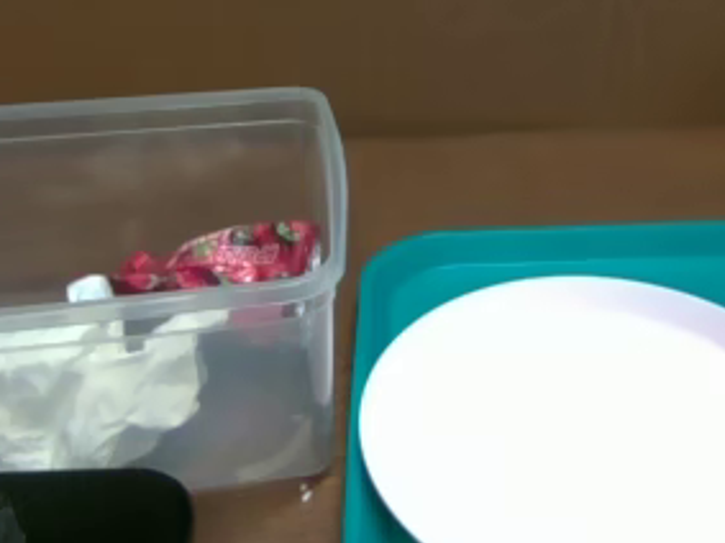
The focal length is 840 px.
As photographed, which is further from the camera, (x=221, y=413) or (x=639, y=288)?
(x=639, y=288)

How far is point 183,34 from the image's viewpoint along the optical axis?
1.931ft

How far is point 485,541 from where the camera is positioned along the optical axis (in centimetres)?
29.0

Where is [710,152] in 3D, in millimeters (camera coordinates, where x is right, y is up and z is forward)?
(245, 84, 565)

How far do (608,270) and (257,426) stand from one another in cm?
22.0

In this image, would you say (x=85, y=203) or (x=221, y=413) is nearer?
(x=221, y=413)

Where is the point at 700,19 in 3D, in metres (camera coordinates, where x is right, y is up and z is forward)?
(0.239, 0.178, 0.564)

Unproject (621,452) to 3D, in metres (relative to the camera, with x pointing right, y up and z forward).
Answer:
(0.102, -0.071, 0.323)

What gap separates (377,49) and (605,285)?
277 mm

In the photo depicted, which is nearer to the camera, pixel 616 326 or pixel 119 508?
pixel 119 508

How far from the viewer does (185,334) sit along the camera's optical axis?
0.911 ft

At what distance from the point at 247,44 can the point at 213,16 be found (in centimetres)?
2.9

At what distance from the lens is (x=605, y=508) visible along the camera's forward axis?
0.988 ft

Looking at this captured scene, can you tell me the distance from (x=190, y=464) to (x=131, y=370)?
0.053 metres

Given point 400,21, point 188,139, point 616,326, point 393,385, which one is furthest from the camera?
point 400,21

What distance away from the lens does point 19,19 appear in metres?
0.589

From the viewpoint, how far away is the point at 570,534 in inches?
11.51

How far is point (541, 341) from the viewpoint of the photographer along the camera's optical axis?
1.246 feet

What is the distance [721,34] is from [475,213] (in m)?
0.237

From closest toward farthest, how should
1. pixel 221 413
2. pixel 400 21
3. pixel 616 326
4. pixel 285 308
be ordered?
pixel 285 308 < pixel 221 413 < pixel 616 326 < pixel 400 21

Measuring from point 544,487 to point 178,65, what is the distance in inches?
16.53

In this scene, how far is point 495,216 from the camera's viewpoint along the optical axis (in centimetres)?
50.6

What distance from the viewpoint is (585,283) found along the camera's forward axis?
39.1cm
